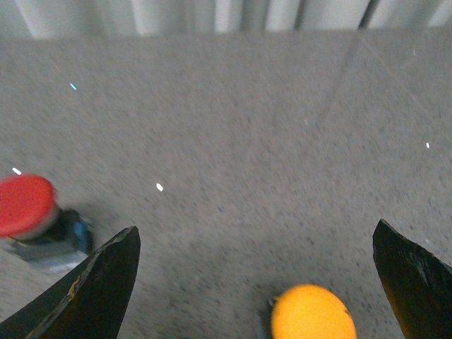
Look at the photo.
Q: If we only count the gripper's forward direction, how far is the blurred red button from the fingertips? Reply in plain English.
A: Only counting the approach direction, the blurred red button is forward of the fingertip plane by 4.1 cm.
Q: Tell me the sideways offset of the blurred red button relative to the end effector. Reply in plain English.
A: With respect to the gripper tips, the lateral displacement of the blurred red button is 11.4 cm to the left.
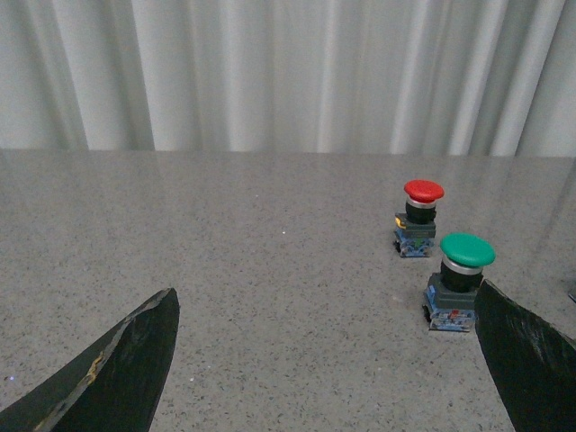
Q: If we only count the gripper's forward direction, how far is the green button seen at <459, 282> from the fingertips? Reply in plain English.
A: Only counting the approach direction, the green button seen at <459, 282> is forward of the fingertip plane by 13.2 cm.
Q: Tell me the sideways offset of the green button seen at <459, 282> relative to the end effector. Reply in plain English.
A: With respect to the gripper tips, the lateral displacement of the green button seen at <459, 282> is 12.0 cm to the right.
